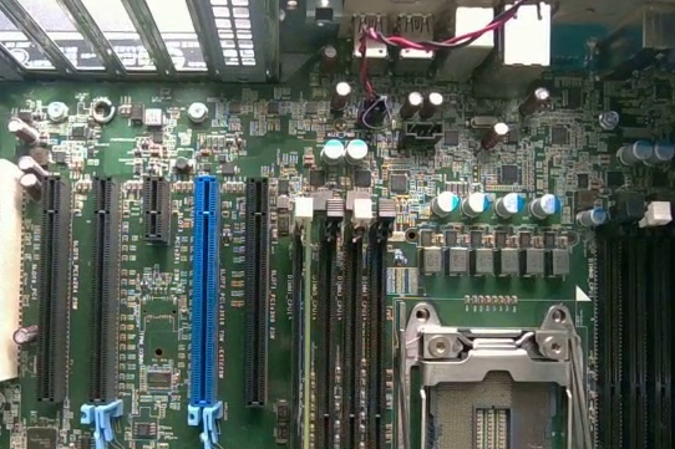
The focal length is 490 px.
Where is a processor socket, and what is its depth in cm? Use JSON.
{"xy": [493, 417], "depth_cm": 19.7}
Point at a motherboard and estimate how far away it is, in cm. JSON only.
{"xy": [160, 142], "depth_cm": 20.3}
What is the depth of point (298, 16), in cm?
18.3
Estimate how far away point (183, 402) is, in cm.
19.9
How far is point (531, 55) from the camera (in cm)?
17.4
